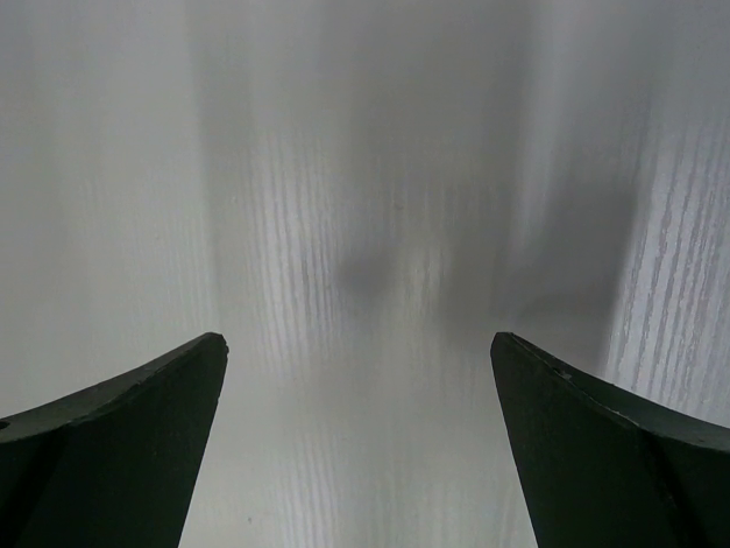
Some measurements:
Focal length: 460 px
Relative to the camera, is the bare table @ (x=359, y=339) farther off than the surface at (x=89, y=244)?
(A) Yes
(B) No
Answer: B
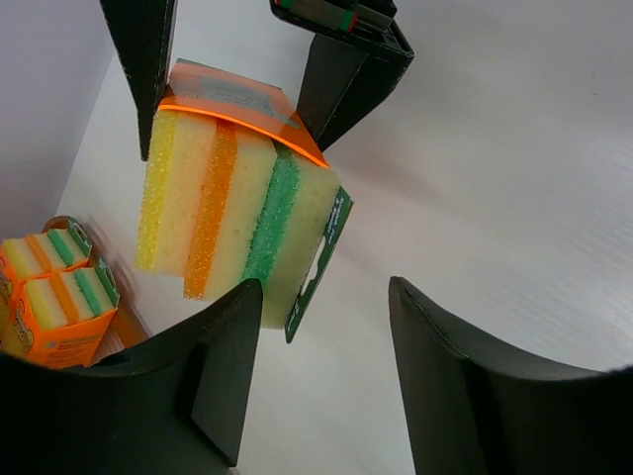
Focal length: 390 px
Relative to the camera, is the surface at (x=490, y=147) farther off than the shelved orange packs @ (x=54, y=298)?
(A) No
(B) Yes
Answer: A
